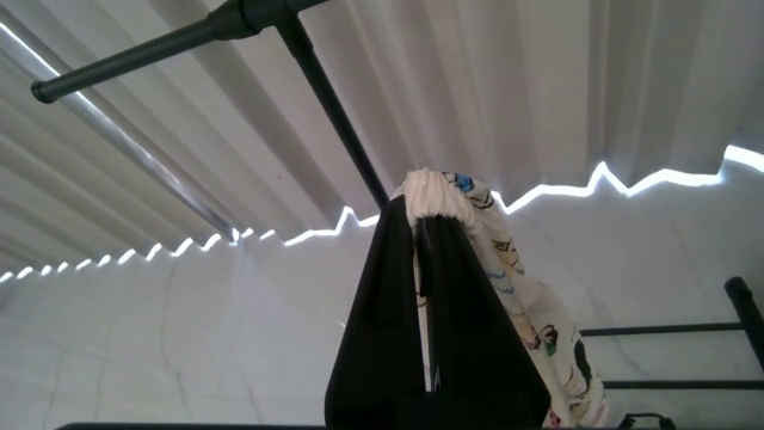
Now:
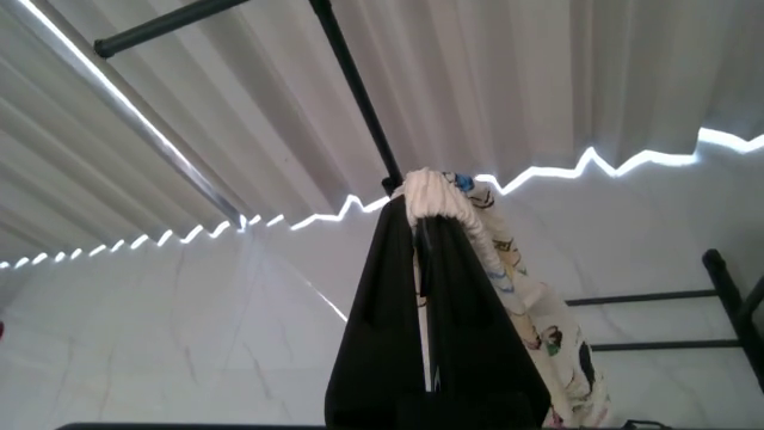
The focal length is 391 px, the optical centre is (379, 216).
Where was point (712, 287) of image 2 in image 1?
[737, 319]
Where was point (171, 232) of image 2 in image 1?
[160, 245]
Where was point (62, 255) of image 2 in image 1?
[48, 268]
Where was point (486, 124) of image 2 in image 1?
[492, 140]
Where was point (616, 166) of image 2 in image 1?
[630, 184]
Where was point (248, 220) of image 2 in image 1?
[241, 233]
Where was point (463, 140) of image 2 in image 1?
[467, 155]
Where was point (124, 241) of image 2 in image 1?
[111, 256]
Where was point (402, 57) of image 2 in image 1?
[402, 71]
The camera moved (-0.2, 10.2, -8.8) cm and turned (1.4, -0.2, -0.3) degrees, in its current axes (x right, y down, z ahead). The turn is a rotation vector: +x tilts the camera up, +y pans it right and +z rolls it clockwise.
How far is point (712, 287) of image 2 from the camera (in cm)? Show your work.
In image 1: (737, 319)
Lens distortion: small
Corrected for the turn = (737, 319) rotated by (-1.4, 0.2, 0.3) degrees = (741, 332)
Disparity in y = 332 - 287 = 45 px
Pixels from centre = 332 - 216 = 116 px
Depth = (focal length · move down - pixels from centre · move ahead) / disparity = (391 · 10.2 - 116 · (-8.8)) / 45 = (3988.2 - (-1020.8)) / 45 = 5009 / 45 = 111.3 cm
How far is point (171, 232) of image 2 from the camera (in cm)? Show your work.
In image 1: (160, 245)
Lens distortion: small
Corrected for the turn = (160, 245) rotated by (-1.4, 0.2, 0.3) degrees = (161, 253)
Disparity in y = 253 - 232 = 21 px
Pixels from centre = 253 - 216 = 37 px
Depth = (focal length · move down - pixels from centre · move ahead) / disparity = (391 · 10.2 - 37 · (-8.8)) / 21 = (3988.2 - (-325.6)) / 21 = 4313.8 / 21 = 205.4 cm
